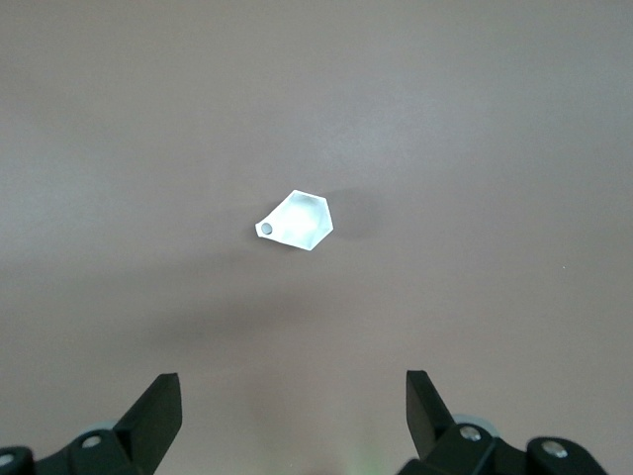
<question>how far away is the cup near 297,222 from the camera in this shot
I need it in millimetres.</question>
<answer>585 mm</answer>
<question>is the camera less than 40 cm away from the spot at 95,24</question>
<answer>no</answer>
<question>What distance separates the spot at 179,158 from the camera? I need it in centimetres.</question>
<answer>61.8 cm</answer>
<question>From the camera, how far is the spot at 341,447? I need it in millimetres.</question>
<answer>694 mm</answer>
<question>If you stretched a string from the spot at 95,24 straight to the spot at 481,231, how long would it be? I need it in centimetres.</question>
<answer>69.4 cm</answer>
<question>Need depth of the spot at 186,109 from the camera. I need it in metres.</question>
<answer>0.606 m</answer>
